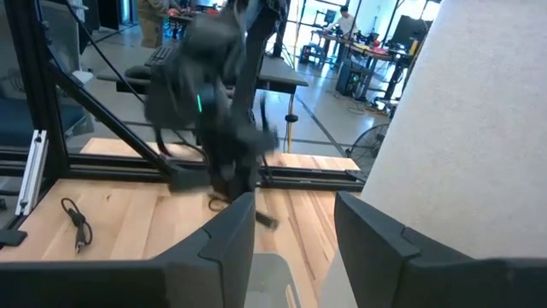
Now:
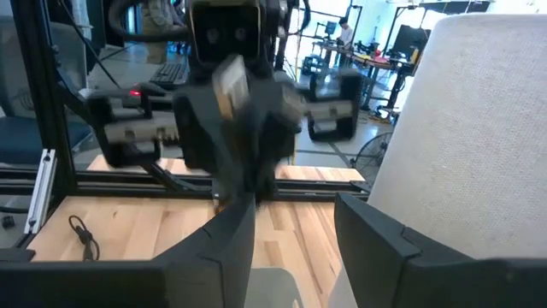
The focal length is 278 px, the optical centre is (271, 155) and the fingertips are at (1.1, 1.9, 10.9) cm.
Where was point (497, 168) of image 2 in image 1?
[500, 149]
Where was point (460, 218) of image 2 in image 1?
[458, 202]
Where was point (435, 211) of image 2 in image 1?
[433, 195]
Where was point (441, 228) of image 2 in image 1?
[439, 212]
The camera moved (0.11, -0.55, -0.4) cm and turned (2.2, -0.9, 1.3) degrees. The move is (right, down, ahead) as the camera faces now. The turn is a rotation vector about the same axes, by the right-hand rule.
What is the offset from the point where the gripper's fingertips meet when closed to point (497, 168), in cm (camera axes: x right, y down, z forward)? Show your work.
Same point in image 1: (500, 149)
Lens distortion: small
Without the rotation = (500, 149) rotated by (-2.2, 0.9, -1.3) degrees = (507, 154)
Disparity in y = 154 - 168 = -14 px
Pixels from centre = 154 - 155 = -1 px
Depth = (focal length * move down - pixels from centre * move ahead) / disparity = (278 * (-0.55) - (-1) * (-0.4)) / (-14) = (-152.9 - 0.4) / (-14) = -153.3 / (-14) = 11.0 cm
Right of the camera = (x - centre x) * depth / focal length = (497 - 271) * 11.0 / 278 = 8.9 cm
Down from the camera = (y - centre y) * depth / focal length = (168 - 155) * 11.0 / 278 = 0.5 cm
From the fingertips = (right, down, depth) - fingertips = (8.9, 0.5, 11.0) - (1.1, 1.9, 10.9) = (7.8, -1.4, 0.1) cm
Would closing now pinch that exact spot? no
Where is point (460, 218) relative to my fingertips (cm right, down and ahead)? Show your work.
Same point in image 1: (458, 202)
Lens distortion: small
Without the rotation = (458, 202) rotated by (-2.2, 0.9, -1.3) degrees = (467, 209)
Disparity in y = 209 - 218 = -9 px, too small to triangulate
Depth by eye: about 12.8 cm
Right of the camera = (x - centre x) * depth / focal length = (460 - 271) * 12.8 / 278 = 8.7 cm
Down from the camera = (y - centre y) * depth / focal length = (218 - 155) * 12.8 / 278 = 2.9 cm
From the fingertips = (right, down, depth) - fingertips = (8.7, 2.9, 12.8) - (1.1, 1.9, 10.9) = (7.6, 1.0, 1.9) cm
Would closing now pinch that exact spot? no
